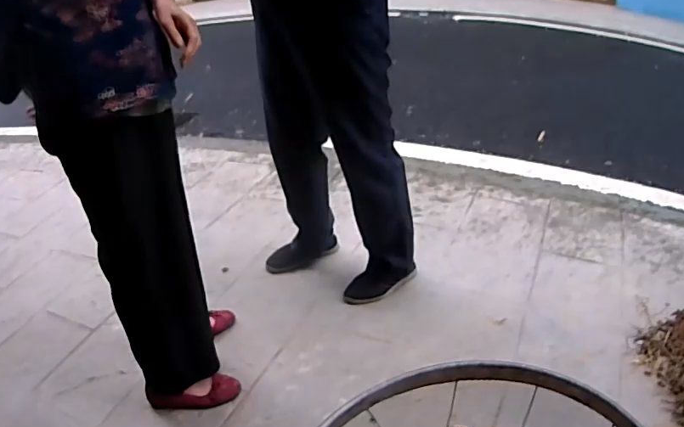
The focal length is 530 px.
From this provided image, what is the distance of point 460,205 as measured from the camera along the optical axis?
1954 millimetres

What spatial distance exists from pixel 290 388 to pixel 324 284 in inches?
16.47

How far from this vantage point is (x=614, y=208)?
1.886 metres

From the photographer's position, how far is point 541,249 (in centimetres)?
169.0

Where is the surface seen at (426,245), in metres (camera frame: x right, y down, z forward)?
(0.284, 0.103, 1.760)

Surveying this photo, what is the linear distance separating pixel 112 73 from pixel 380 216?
0.822 metres

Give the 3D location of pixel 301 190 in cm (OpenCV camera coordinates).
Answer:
(-11.1, -6.4, 147.4)

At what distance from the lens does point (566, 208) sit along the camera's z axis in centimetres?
189.9

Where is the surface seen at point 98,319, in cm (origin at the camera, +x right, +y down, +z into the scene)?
(-78.6, 32.9, 154.8)

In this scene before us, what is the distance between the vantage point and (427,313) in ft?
4.754

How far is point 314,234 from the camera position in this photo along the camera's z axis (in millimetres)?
1611

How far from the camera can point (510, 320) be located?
4.552 ft

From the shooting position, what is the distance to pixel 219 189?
7.297ft

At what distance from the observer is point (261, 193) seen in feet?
6.969

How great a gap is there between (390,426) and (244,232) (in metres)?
0.981
